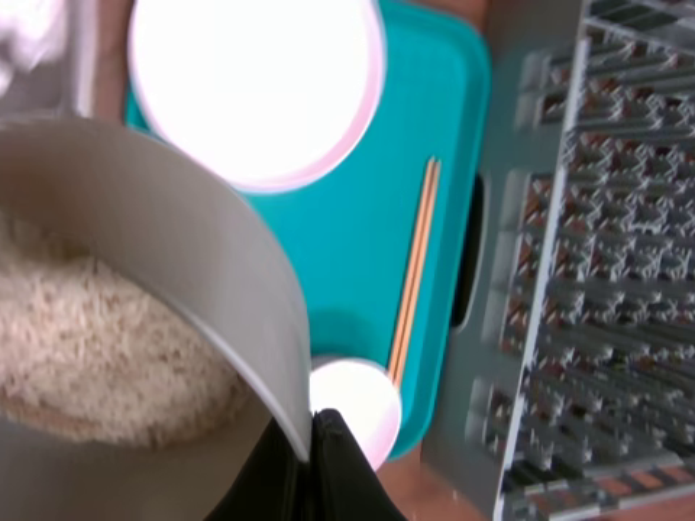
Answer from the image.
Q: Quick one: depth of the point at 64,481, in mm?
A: Around 120mm.
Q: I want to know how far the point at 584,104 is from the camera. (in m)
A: Roughly 0.498m from the viewpoint.
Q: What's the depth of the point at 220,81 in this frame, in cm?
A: Its depth is about 34.1cm.
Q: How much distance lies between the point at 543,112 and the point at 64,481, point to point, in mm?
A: Roughly 399mm in a straight line.
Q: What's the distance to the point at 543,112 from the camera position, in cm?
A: Close to 39.0cm.
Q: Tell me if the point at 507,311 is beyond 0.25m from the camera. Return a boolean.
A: true
